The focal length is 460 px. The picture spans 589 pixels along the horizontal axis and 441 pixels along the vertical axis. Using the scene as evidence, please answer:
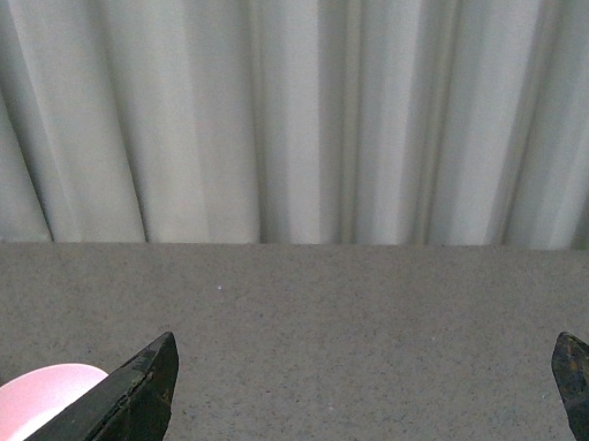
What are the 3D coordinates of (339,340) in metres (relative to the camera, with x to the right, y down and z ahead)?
(0.051, 0.136, 0.512)

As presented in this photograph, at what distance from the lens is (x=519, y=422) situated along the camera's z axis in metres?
0.408

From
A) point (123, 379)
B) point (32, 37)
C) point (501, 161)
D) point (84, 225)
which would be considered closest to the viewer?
point (123, 379)

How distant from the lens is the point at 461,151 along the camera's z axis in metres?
0.656

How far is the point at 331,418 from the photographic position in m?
0.420

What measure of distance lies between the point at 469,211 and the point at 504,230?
0.089 m

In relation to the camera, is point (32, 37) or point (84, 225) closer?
point (32, 37)

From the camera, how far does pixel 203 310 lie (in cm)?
56.7

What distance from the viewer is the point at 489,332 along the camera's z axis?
20.33 inches

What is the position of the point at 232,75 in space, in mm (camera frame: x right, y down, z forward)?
(-78, -184, 594)

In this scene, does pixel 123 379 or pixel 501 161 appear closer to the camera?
pixel 123 379

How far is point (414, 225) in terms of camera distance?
0.718 metres

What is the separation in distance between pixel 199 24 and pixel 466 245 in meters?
0.481

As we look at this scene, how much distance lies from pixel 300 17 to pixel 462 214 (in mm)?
369

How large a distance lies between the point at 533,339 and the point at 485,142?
10.91 inches

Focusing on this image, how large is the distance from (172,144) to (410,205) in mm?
355

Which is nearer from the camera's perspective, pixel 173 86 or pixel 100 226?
pixel 173 86

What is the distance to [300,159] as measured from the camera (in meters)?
0.651

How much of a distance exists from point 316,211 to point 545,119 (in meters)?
0.355

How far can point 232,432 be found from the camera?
41.1 cm

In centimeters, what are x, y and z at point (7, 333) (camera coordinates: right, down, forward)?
(-33.5, 13.2, 54.3)

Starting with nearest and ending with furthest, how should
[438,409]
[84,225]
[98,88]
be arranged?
[438,409] < [98,88] < [84,225]

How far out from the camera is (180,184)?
0.667 metres
